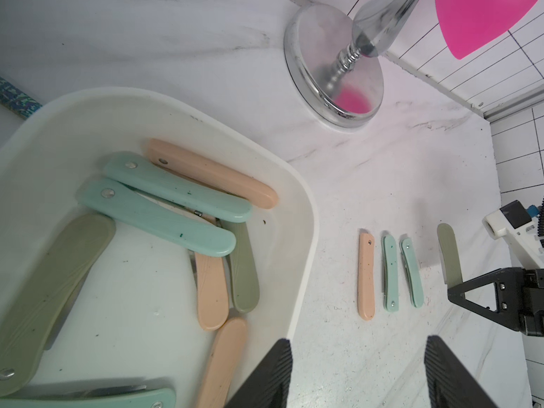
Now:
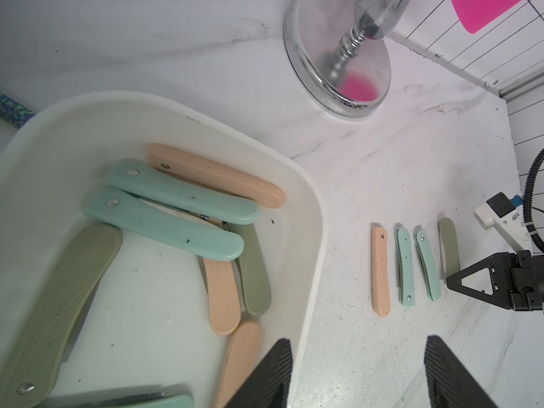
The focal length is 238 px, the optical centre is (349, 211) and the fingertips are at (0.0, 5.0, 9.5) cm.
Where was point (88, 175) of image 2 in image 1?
[86, 166]
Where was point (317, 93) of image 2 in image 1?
[314, 102]
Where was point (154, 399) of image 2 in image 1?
[136, 392]
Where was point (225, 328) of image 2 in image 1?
[212, 324]
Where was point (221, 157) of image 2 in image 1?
[218, 156]
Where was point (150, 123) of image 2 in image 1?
[153, 119]
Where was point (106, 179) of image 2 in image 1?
[104, 171]
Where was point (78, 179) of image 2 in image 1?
[76, 168]
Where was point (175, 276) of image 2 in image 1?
[165, 269]
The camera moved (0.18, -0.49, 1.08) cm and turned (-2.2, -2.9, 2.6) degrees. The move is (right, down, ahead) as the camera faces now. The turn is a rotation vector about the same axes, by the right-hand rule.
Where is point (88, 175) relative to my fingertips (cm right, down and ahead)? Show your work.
Match in image 1: (86, 166)
Lens distortion: small
Without the rotation = (86, 166) rotated by (2.2, 2.9, -2.6) degrees = (108, 170)
Shift in x = 108 - 88 = 20 px
Pixels from centre = 108 - 349 = -241 px
Depth = (focal length * move right - pixels from centre * move ahead) / shift = (238 * 0.18 - (-241) * 1.08) / 20 = (42.84 - (-260.28)) / 20 = 303.12 / 20 = 15.2 cm
Right of the camera = (x - centre x) * depth / focal length = (88 - 349) * 15.2 / 238 = -16.7 cm
Down from the camera = (y - centre y) * depth / focal length = (175 - 211) * 15.2 / 238 = -2.3 cm
Offset = (right, down, depth) - fingertips = (-16.7, -2.3, 15.2) - (0.0, 5.0, 9.5) = (-16.7, -7.3, 5.7) cm
Between the fingers? no
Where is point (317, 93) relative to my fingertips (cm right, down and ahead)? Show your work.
Match in image 1: (314, 102)
Lens distortion: small
Without the rotation = (314, 102) rotated by (2.2, 2.9, -2.6) degrees = (321, 93)
Shift in x = 321 - 317 = 4 px, too small to triangulate
Estimated depth ≈ 27.5 cm
Right of the camera ≈ -3.6 cm
Down from the camera ≈ -12.9 cm
Offset = (right, down, depth) - fingertips = (-3.6, -12.9, 27.5) - (0.0, 5.0, 9.5) = (-3.6, -17.9, 18.0) cm
Between the fingers? no
